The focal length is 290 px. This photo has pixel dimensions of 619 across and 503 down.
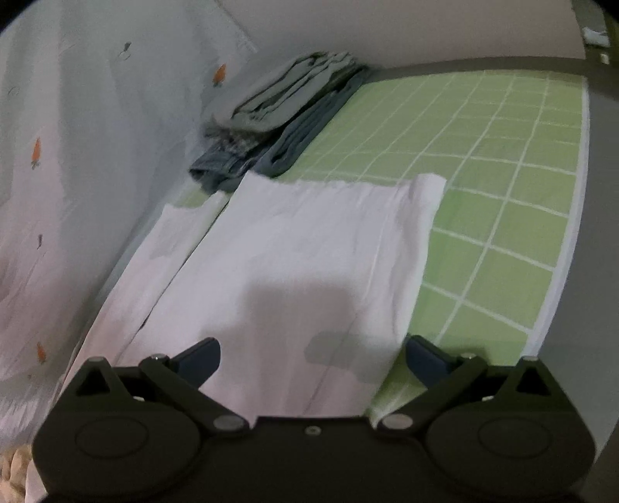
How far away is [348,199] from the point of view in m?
0.25

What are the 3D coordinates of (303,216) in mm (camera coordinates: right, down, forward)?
(-11, -47, 272)

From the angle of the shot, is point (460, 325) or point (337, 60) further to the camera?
point (337, 60)

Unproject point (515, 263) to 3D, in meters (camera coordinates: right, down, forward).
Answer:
(0.113, -0.002, 0.134)

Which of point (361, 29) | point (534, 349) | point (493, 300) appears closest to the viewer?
point (534, 349)

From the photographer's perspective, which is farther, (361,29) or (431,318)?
(361,29)

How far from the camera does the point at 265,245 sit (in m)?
0.28

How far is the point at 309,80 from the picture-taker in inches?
15.31

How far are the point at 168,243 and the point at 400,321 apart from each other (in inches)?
19.23

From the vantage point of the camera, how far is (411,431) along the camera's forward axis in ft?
0.17

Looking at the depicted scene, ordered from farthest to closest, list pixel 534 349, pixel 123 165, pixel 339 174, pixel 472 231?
pixel 123 165
pixel 339 174
pixel 472 231
pixel 534 349

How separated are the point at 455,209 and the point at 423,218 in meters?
0.03

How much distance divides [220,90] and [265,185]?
46.4cm

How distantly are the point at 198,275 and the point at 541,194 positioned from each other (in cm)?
36.4

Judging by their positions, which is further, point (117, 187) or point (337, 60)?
point (117, 187)

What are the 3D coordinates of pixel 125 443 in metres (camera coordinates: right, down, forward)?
(-0.038, 0.035, 0.040)

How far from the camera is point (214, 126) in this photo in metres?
0.47

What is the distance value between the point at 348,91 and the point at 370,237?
1.181 feet

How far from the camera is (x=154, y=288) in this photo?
1.386 feet

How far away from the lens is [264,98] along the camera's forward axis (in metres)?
0.36

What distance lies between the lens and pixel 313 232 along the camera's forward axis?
0.818 ft

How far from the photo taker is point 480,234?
0.16 metres

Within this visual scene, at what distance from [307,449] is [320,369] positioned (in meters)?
0.12
